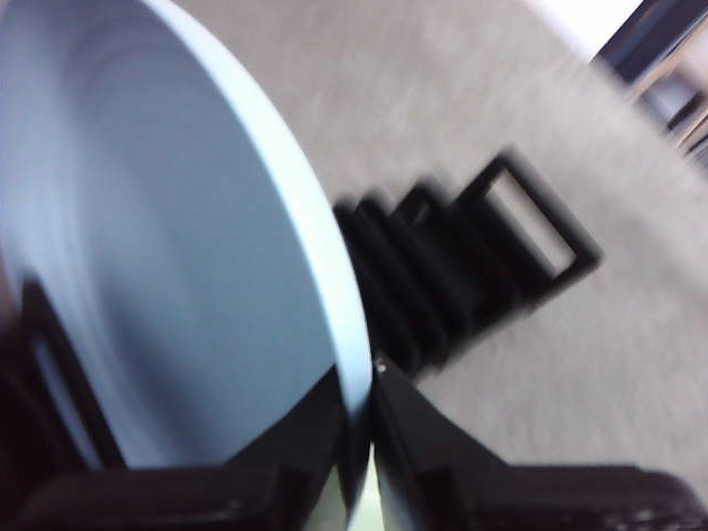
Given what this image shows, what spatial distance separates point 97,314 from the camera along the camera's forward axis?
202mm

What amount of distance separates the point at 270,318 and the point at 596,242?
0.493 m

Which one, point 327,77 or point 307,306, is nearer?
point 307,306

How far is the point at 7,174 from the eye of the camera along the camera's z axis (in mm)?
195

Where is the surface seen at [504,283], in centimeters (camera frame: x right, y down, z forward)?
(9.7, 1.1, 32.4)

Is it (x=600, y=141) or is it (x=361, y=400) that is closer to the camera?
(x=361, y=400)

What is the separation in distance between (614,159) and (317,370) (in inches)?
26.61

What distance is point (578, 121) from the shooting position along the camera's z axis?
0.698 m

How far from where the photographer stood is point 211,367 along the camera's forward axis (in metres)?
0.168

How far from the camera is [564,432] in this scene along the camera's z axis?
372 mm

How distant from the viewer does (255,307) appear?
14.7 cm

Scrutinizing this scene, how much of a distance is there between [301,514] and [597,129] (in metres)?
0.767

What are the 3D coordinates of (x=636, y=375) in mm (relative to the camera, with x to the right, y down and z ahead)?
(250, 97, 447)

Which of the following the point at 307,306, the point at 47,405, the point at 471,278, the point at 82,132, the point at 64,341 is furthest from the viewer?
the point at 471,278

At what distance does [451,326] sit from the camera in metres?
0.289

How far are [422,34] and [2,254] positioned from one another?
567 mm

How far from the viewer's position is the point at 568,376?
40.7 centimetres

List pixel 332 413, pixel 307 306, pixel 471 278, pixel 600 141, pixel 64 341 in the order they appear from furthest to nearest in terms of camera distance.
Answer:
pixel 600 141, pixel 471 278, pixel 64 341, pixel 307 306, pixel 332 413

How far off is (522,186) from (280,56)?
258 mm

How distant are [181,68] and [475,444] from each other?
113mm

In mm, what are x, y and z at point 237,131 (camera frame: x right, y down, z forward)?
(-29, -33, 128)

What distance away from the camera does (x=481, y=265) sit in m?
0.335

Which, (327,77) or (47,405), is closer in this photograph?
(47,405)
